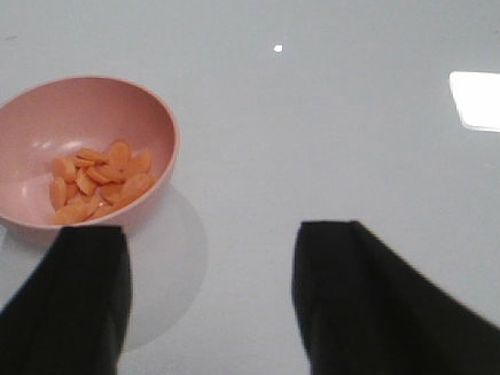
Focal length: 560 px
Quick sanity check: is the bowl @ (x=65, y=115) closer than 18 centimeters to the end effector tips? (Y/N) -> N.
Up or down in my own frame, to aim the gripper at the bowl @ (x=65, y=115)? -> Down.
